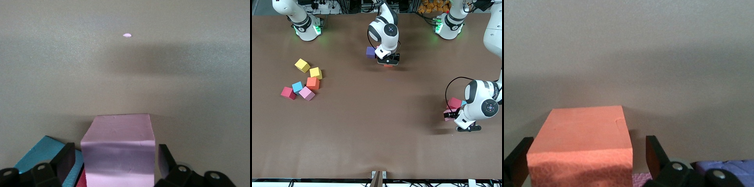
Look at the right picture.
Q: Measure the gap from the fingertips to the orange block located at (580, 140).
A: About 4.8 cm.
